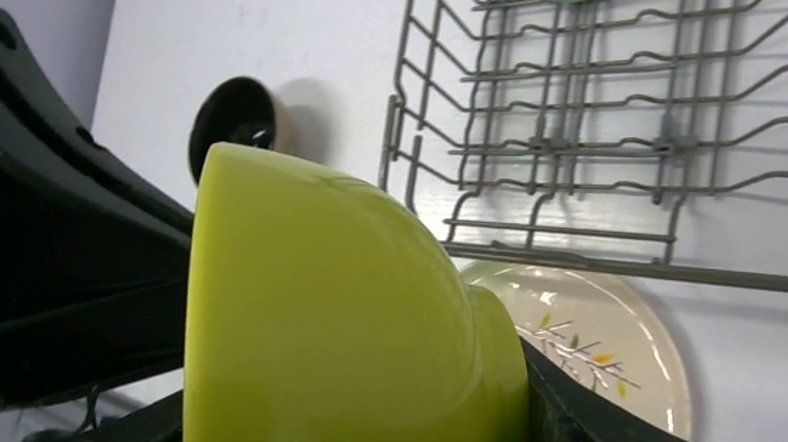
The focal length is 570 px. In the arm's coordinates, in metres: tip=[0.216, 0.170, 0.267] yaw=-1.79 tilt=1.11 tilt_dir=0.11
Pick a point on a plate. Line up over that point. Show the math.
Plate: at (592, 323)
Where the gripper would land: (625, 353)
Offset right in the image ~ -0.020 m
Offset up in the image ~ 0.020 m
Image right, in the arm's axes = (cos(yaw), sin(yaw)) = (cos(-1.79), sin(-1.79)) = (-0.217, -0.976)
Image up, in the arm's axes = (-sin(yaw), cos(yaw)) = (0.976, -0.217)
Move = offset right * image right + offset up * image up = -0.020 * (-0.217, -0.976) + 0.020 * (0.976, -0.217) = (0.024, 0.015) m
Goal = tip + move = (0.216, 0.170) + (0.024, 0.015) = (0.240, 0.185) m
Distance to move = sqrt(0.024**2 + 0.015**2) = 0.028 m
Lined up before moving (within 0.02 m)? 0.028 >= 0.02, so no
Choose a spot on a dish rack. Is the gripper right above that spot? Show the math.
Dish rack: at (661, 129)
Where the gripper would land: (625, 353)
Offset right in the image ~ 0.029 m
Offset up in the image ~ 0.145 m
Image right, in the arm's axes = (cos(yaw), sin(yaw)) = (cos(-1.79), sin(-1.79)) = (-0.217, -0.976)
Image up, in the arm's axes = (-sin(yaw), cos(yaw)) = (0.976, -0.217)
Move = offset right * image right + offset up * image up = 0.029 * (-0.217, -0.976) + 0.145 * (0.976, -0.217) = (0.135, -0.060) m
Goal = tip + move = (0.216, 0.170) + (0.135, -0.060) = (0.351, 0.110) m
Distance to move = sqrt(0.135**2 + (-0.060)**2) = 0.148 m
Lined up (within 0.02 m)? 0.148 >= 0.02, so no
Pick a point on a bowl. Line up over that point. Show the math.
Bowl: at (356, 405)
Where the gripper would land: (625, 353)
Offset right in the image ~ 0.038 m (measured parallel to the ground, though from here the point appears left of the landing spot)
Offset up in the image ~ -0.008 m
Image right, in the arm's axes = (cos(yaw), sin(yaw)) = (cos(-1.79), sin(-1.79)) = (-0.217, -0.976)
Image up, in the arm's axes = (-sin(yaw), cos(yaw)) = (0.976, -0.217)
Move = offset right * image right + offset up * image up = 0.038 * (-0.217, -0.976) + (-0.008) * (0.976, -0.217) = (-0.016, -0.035) m
Goal = tip + move = (0.216, 0.170) + (-0.016, -0.035) = (0.200, 0.135) m
Distance to move = sqrt((-0.016)**2 + (-0.035)**2) = 0.038 m
Lined up before moving (within 0.02 m)? 0.038 >= 0.02, so no
